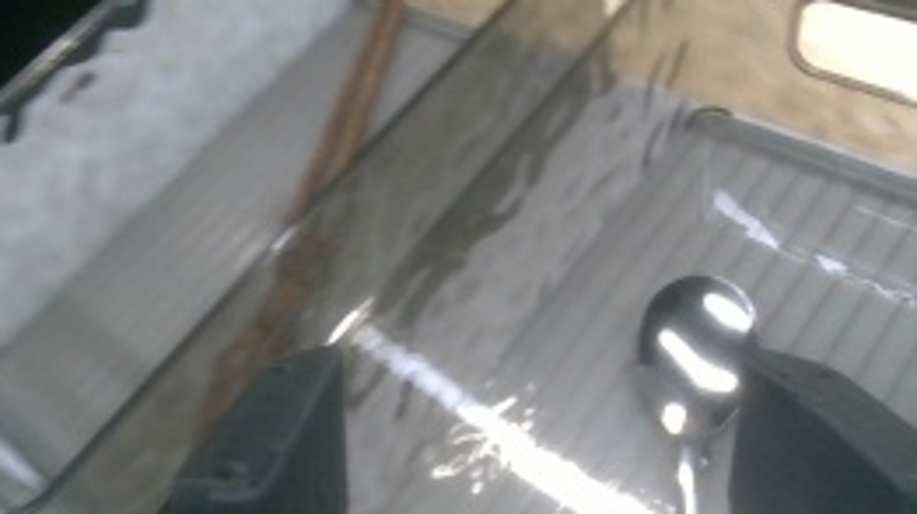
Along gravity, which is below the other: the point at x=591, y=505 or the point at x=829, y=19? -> The point at x=591, y=505
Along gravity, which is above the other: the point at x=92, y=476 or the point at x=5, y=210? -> The point at x=92, y=476
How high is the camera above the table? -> 22.7 centimeters
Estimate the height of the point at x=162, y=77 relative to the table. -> 3.8 centimeters
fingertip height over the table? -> 12.6 centimeters
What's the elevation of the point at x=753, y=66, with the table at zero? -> 2.6 centimeters
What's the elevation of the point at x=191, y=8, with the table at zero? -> 5.2 centimeters
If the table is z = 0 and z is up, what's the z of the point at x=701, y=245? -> 0.0 centimeters
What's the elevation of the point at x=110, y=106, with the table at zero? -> 4.5 centimeters
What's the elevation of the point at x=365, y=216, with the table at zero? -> 5.9 centimeters
